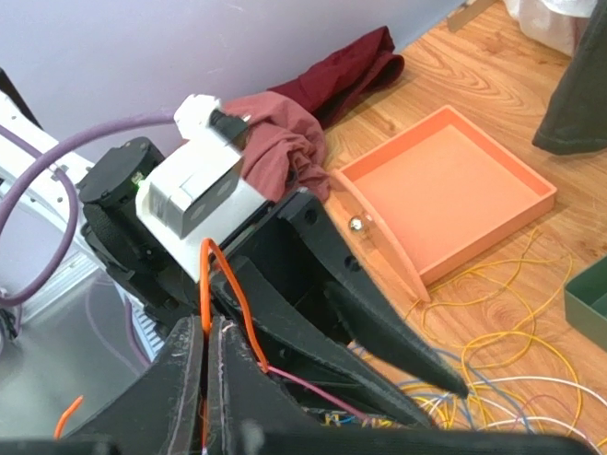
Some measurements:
> In this picture, how far from the camera is the spot at pixel column 47, row 101 (inches)? Tell me briefly.
It's about 28.5 in away.
> Measure how much further back the spot at pixel column 463, row 256 is relative to the spot at pixel column 291, row 355. Answer in inches. Tell me briefly.
Depth difference is 13.8 in.
> What's the depth to the spot at pixel column 174, row 390 (inches)? Tell me briefly.
Depth: 3.6 in.
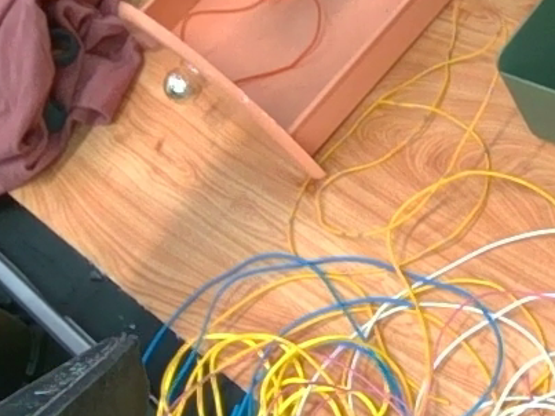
> In this picture, how far from the camera is the spot at pixel column 284, row 39 (inches)? Tell me briefly.
It's about 23.3 in away.
> Measure how much further back the spot at pixel column 478, row 39 is relative to the spot at pixel column 375, row 411. Answer in inches. Tell me briefly.
Depth difference is 3.5 in.
> What's the depth to the spot at pixel column 124, row 391 (inches)? Tell me briefly.
Depth: 5.6 in.
